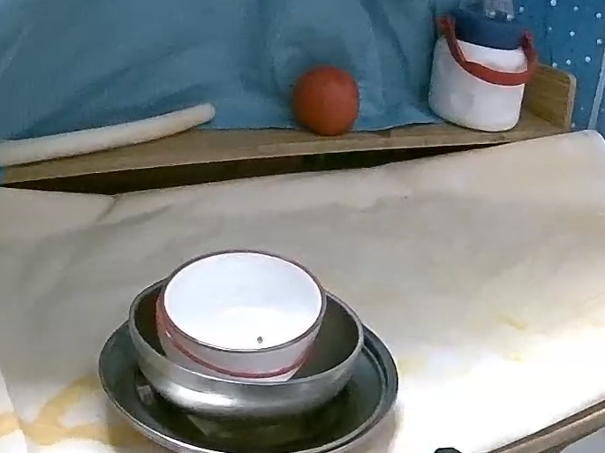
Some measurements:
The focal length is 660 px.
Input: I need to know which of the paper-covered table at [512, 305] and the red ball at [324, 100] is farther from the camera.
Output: The red ball, I'd say.
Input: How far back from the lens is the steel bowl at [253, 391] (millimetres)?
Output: It's 343mm away.
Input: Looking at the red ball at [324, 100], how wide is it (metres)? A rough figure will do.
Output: It measures about 0.07m.
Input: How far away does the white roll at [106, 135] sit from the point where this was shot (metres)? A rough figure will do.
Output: About 0.62m.
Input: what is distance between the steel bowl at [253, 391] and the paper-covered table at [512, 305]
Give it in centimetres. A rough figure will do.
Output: It's about 29cm.
